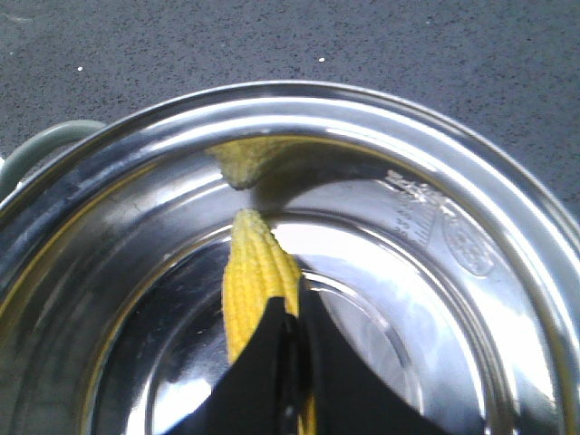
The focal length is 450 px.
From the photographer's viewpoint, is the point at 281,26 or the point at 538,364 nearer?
the point at 538,364

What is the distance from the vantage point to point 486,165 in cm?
15.3

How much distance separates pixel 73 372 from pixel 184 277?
66 millimetres

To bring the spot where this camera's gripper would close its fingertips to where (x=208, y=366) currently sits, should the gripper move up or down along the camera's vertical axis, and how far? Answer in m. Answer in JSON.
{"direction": "down", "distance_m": 0.052}

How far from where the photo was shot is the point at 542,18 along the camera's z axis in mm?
355

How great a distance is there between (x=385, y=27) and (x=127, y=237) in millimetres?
285

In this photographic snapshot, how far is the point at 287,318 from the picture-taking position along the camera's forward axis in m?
0.100

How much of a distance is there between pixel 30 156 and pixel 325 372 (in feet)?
0.585

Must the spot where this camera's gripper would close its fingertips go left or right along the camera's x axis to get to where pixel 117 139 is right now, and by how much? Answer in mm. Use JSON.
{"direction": "left", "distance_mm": 72}

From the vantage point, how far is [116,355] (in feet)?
0.747

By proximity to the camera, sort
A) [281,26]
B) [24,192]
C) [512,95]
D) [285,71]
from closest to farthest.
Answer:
[24,192]
[512,95]
[285,71]
[281,26]

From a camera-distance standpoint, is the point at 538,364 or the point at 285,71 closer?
the point at 538,364

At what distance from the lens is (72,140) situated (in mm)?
208

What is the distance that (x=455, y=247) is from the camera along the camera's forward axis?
0.172 m

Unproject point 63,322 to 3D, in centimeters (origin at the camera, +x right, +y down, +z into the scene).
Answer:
(-9.9, 5.1, 20.0)

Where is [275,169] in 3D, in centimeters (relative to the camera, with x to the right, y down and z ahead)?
(-0.5, -1.7, 19.8)

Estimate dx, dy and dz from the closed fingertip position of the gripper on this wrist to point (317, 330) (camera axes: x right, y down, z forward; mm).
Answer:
(3, -6, -24)

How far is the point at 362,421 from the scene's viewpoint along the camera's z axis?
6.3cm

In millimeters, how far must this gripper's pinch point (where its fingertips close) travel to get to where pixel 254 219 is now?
78

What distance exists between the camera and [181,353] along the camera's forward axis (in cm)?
23.7

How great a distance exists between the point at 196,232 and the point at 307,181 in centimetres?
6.4

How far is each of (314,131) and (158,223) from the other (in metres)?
0.088

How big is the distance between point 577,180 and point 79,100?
0.388 m

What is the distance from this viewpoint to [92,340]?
0.712 ft

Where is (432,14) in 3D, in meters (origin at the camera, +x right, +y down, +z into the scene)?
(0.122, -0.161, 0.376)

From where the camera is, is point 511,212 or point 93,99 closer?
point 511,212

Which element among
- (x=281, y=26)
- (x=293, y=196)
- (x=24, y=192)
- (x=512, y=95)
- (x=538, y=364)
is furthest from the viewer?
(x=281, y=26)
